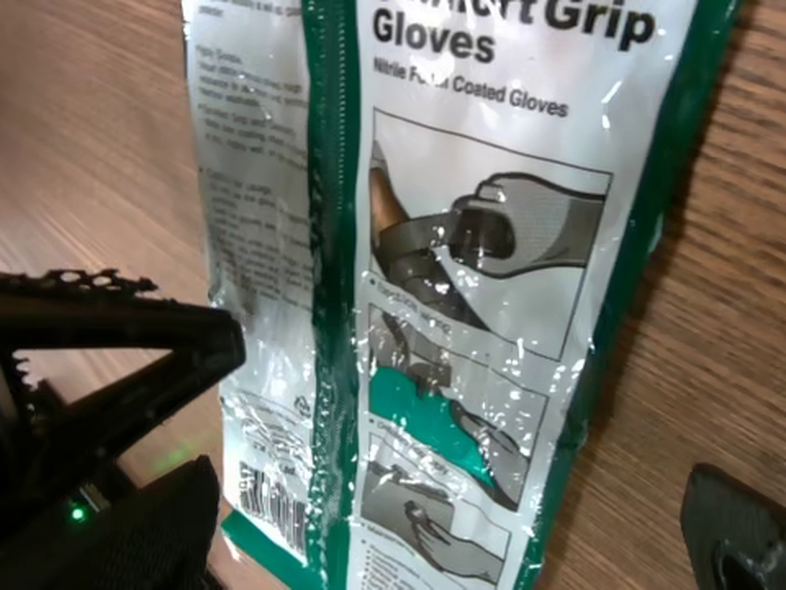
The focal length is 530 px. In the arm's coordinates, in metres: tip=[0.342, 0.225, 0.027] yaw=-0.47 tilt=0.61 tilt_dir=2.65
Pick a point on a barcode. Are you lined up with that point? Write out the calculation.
Barcode: pixel (267, 502)
Spot straight below the gripper: (520, 414)
Offset right in the picture ≈ -0.106 m
Offset up in the picture ≈ -0.087 m
Picture right, in the arm's axes = (cos(yaw), sin(yaw)) = (cos(-0.47), sin(-0.47)) = (0.892, -0.453)
Picture up, in the arm's axes = (-sin(yaw), cos(yaw)) = (0.453, 0.892)
Move = offset right × picture right + offset up × picture up = -0.106 × (0.892, -0.453) + (-0.087) × (0.453, 0.892) = (-0.134, -0.030) m
Goal = tip + move = (0.342, 0.225) + (-0.134, -0.030) = (0.208, 0.195) m
Length of the move = √((-0.134)² + (-0.030)²) = 0.137 m
Lined up (within 0.02 m)? 0.137 ≥ 0.02, so no
